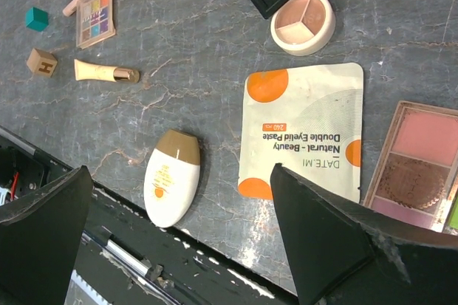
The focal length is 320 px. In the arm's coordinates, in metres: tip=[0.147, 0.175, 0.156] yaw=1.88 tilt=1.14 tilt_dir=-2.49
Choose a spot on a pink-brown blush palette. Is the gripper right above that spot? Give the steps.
Pink-brown blush palette: pixel (432, 136)
Going straight down, the gripper lands at: (286, 177)
Gap right in the picture ≈ 0.100 m
Gap up in the picture ≈ 0.025 m
Picture right, in the arm's axes = (cos(yaw), sin(yaw)) = (cos(1.88), sin(1.88)) = (-0.304, 0.953)
Picture up, in the arm's axes = (-sin(yaw), cos(yaw)) = (-0.953, -0.304)
Move = gap right × picture right + gap up × picture up = 0.100 × (-0.304, 0.953) + 0.025 × (-0.953, -0.304) = (-0.054, 0.088) m
Goal = tip + move = (0.147, 0.175) + (-0.054, 0.088) = (0.093, 0.263) m
Length of the move = √((-0.054)² + 0.088²) = 0.103 m
Lined up (within 0.02 m)? 0.103 ≥ 0.02, so no
